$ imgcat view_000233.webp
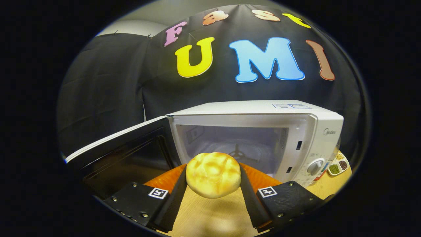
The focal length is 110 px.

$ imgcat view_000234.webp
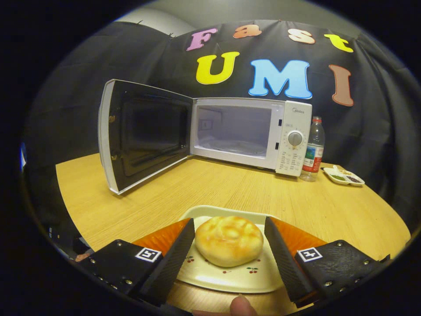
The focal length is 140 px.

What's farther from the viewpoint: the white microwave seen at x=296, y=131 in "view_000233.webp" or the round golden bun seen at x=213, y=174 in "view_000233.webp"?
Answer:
the white microwave
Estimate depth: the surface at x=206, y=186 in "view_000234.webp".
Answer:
approx. 0.333 meters
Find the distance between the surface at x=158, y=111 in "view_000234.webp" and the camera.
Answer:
approx. 0.320 meters
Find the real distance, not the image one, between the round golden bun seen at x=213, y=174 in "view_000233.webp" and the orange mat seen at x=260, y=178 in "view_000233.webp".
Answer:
approx. 0.050 meters
